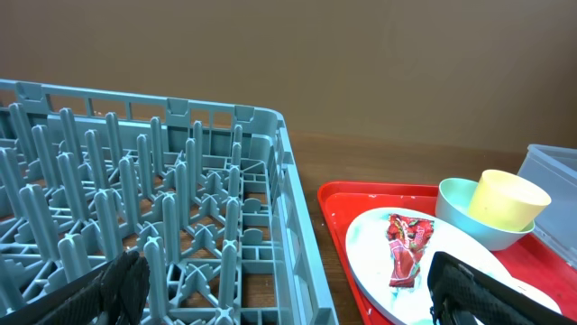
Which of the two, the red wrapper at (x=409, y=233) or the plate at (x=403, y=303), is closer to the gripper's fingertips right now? The plate
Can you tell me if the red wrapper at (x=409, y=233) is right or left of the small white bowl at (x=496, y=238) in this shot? Left
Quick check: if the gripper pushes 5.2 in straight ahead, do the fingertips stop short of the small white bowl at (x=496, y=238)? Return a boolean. True
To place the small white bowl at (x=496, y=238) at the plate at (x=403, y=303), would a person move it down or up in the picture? Down
